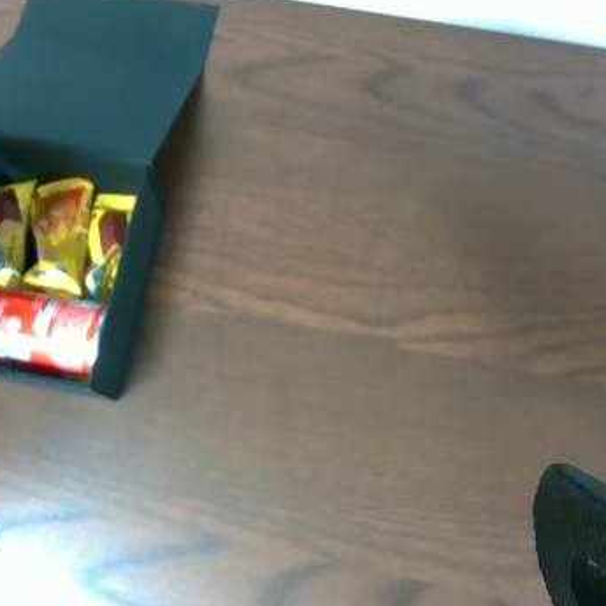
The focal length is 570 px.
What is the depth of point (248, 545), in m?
0.44
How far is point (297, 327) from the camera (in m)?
0.49
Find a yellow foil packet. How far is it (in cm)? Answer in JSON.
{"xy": [64, 202], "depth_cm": 48.4}
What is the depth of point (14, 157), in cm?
47.5
